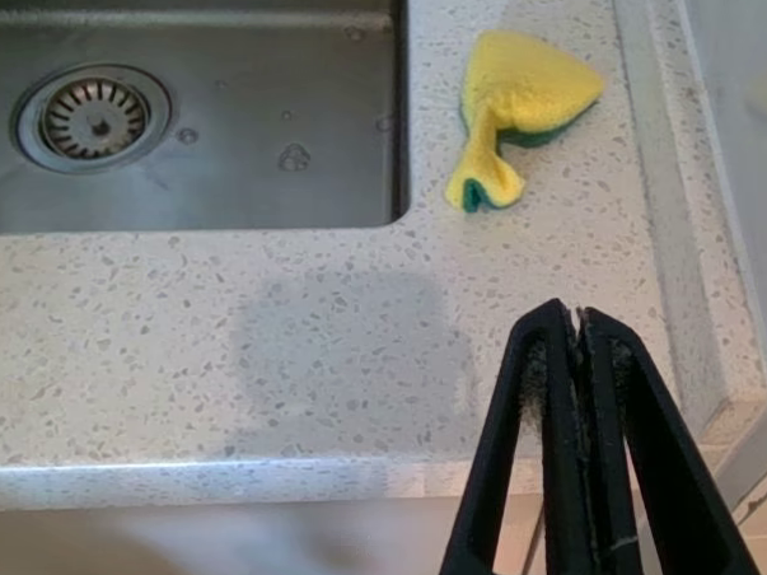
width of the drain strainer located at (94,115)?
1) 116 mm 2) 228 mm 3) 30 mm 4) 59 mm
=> 1
